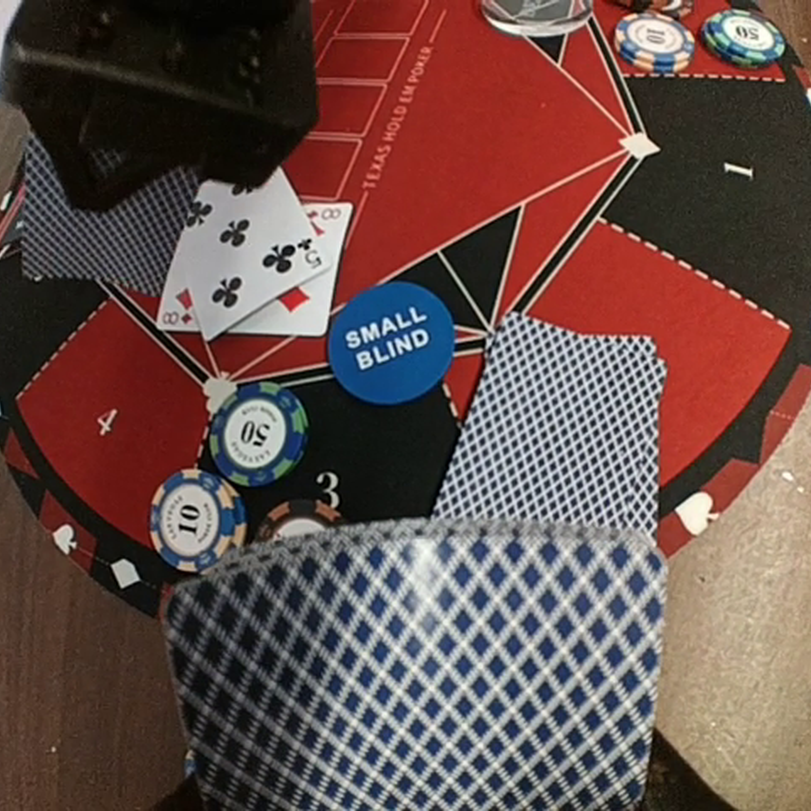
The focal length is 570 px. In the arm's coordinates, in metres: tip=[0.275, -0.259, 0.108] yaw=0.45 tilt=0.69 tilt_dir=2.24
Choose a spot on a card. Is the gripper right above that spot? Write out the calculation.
Card: at (249, 249)
Spot straight below the gripper: (445, 717)
Error right in the picture ≈ -0.102 m
Error up in the picture ≈ 0.158 m
Picture right, in the arm's axes = (cos(yaw), sin(yaw)) = (cos(0.45), sin(0.45)) = (0.900, 0.435)
Picture up, in the arm's axes = (-sin(yaw), cos(yaw)) = (-0.435, 0.900)
Move = error right × picture right + error up × picture up = -0.102 × (0.900, 0.435) + 0.158 × (-0.435, 0.900) = (-0.161, 0.098) m
New position = tip + move = (0.275, -0.259) + (-0.161, 0.098) = (0.114, -0.161) m
Distance to move = √((-0.161)² + 0.098²) = 0.188 m
Lined up (within 0.02 m)? 0.188 ≥ 0.02, so no
